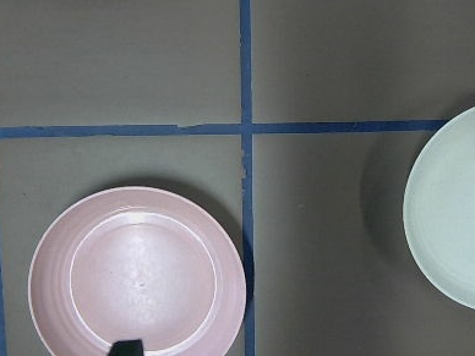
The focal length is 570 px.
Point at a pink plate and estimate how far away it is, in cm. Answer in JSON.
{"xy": [135, 263], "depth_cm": 54.7}
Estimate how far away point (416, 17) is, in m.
0.523
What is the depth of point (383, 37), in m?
0.525
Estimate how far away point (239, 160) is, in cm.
53.8
